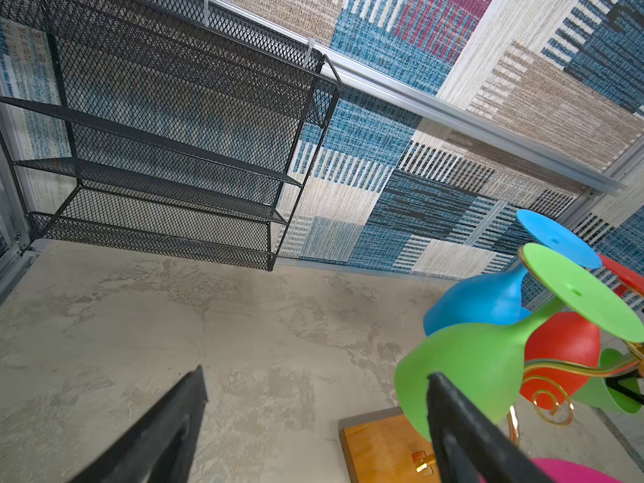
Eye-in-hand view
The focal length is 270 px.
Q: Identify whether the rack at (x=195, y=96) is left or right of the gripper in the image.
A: left
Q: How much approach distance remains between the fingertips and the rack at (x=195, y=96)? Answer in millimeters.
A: about 403 millimeters
